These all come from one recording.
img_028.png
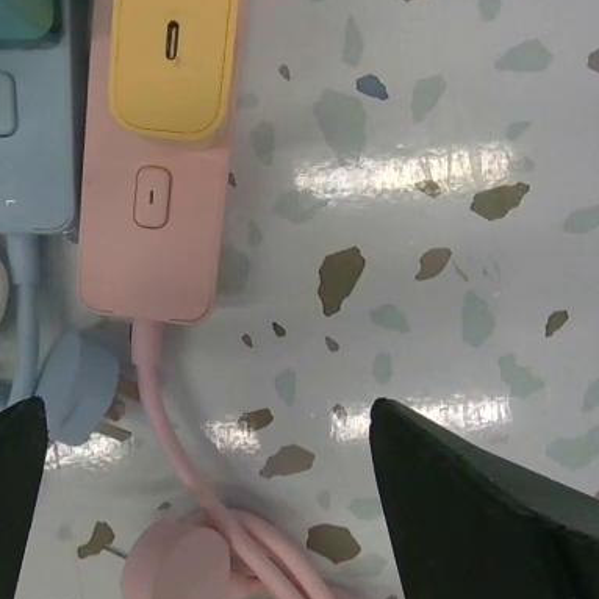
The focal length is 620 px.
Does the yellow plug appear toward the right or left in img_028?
left
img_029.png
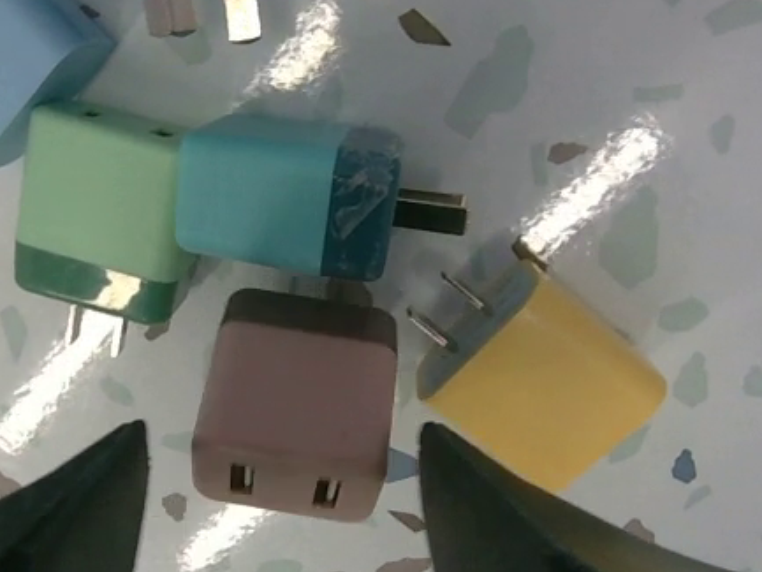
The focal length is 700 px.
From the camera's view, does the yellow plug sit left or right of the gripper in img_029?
right
